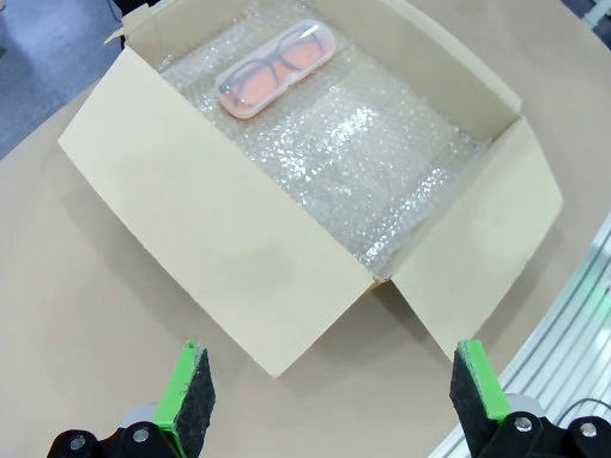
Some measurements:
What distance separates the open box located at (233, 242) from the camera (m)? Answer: Roughly 0.377 m
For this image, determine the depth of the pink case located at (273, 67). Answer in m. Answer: Roughly 0.484 m
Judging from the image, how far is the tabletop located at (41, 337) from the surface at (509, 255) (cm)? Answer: Roughly 50.5 cm
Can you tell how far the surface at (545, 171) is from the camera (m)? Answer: Roughly 0.435 m
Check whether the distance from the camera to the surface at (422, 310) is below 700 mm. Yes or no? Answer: Yes
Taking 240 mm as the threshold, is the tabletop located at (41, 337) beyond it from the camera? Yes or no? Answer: Yes
